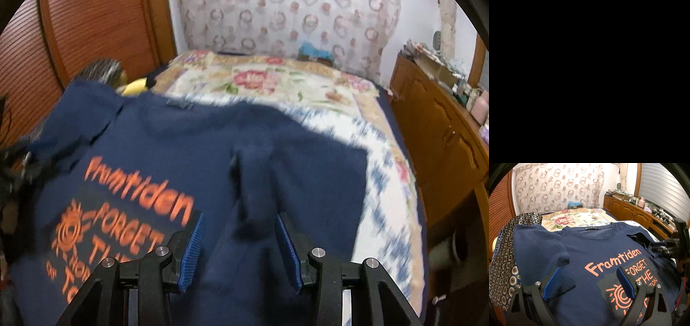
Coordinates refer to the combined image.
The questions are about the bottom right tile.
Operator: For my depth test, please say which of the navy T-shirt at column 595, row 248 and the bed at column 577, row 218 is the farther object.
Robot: bed
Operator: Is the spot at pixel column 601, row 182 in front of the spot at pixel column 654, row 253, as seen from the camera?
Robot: no
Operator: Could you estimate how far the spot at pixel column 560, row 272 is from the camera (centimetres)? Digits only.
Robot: 11.3
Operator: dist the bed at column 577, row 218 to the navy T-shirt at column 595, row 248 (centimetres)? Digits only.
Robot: 88.6
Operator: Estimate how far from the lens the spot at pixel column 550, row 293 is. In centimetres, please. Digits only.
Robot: 7.0
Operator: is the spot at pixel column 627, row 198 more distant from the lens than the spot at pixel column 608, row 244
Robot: yes
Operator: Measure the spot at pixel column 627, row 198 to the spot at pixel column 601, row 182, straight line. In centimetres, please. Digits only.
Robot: 83.5
